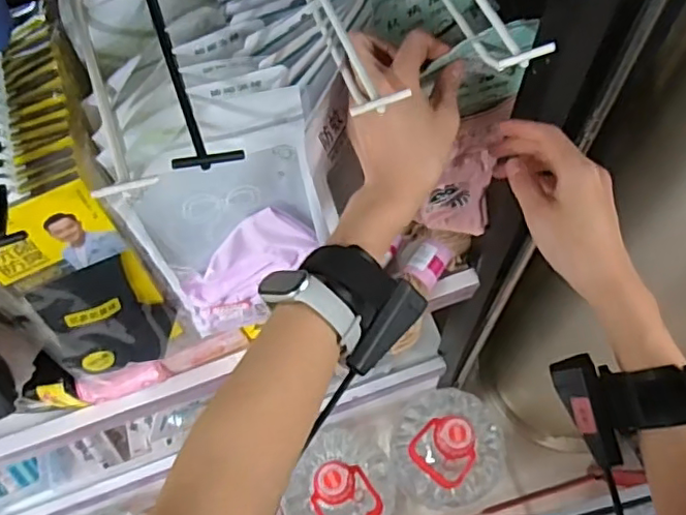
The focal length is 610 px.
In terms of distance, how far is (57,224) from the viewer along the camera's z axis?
43.5 centimetres

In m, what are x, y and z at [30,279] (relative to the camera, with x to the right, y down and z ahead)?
(-0.238, 0.017, 0.466)

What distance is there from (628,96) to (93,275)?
594 millimetres

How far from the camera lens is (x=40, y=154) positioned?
1.422 ft

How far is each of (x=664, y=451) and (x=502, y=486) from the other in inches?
39.99

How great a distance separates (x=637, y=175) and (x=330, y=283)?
55.0 centimetres

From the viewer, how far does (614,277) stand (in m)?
0.38

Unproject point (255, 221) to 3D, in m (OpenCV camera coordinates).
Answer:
(-0.072, -0.029, 0.502)

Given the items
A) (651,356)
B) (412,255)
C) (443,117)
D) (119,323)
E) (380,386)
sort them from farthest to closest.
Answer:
(380,386) → (412,255) → (119,323) → (443,117) → (651,356)

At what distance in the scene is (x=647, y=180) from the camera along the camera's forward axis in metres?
0.75

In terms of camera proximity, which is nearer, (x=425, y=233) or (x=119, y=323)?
(x=119, y=323)

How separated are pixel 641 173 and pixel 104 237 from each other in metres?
0.62

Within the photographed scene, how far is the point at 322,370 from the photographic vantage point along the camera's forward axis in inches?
14.11

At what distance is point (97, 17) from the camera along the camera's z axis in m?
0.48

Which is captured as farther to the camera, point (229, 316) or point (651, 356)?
point (229, 316)

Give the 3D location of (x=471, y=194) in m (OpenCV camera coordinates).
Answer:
(0.127, -0.062, 0.604)

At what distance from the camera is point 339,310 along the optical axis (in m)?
0.36

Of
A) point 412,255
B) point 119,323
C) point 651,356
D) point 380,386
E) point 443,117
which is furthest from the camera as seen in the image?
point 380,386

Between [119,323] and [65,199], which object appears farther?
[119,323]

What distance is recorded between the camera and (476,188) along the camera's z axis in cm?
59.9

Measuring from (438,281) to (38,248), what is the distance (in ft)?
1.39

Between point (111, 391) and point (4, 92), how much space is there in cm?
30.8

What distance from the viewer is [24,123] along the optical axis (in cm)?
44.2
